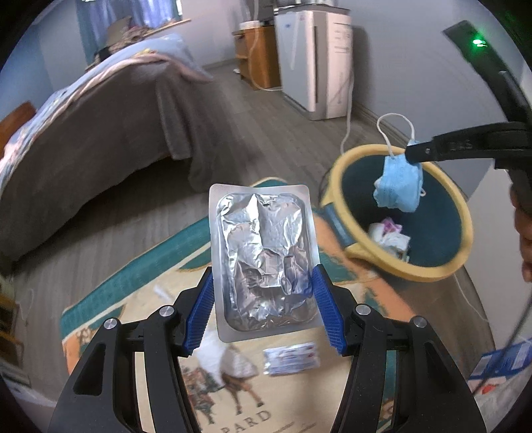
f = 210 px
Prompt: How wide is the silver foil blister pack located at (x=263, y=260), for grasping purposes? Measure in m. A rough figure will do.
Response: 0.06 metres

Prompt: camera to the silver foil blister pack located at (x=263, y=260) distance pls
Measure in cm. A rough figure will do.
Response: 11 centimetres

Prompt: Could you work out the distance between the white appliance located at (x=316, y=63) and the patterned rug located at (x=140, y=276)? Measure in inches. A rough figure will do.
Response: 38 inches

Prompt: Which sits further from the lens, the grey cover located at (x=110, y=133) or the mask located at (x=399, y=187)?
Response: the grey cover

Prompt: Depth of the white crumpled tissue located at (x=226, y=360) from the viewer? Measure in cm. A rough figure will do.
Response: 16 centimetres

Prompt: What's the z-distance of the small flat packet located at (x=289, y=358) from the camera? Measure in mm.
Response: 173 millimetres

